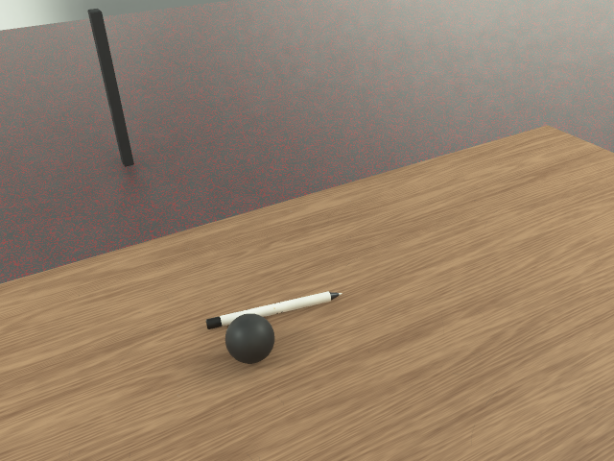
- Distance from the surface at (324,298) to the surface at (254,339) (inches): 4.2
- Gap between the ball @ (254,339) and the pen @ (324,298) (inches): 1.0
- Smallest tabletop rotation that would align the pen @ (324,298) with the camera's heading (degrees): 73
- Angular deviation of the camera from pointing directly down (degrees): 57
